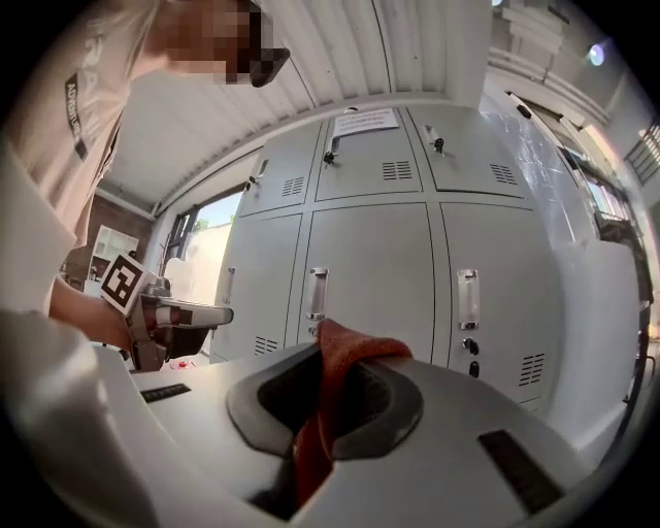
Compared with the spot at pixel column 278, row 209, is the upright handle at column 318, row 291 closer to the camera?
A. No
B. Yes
B
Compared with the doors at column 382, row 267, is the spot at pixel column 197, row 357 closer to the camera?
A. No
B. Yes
A
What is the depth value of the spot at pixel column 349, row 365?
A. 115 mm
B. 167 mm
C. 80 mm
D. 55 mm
C
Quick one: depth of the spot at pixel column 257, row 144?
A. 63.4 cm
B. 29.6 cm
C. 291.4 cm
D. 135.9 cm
D
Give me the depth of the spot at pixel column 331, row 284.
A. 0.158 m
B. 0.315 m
B
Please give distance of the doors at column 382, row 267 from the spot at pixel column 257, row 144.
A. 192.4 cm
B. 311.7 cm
A
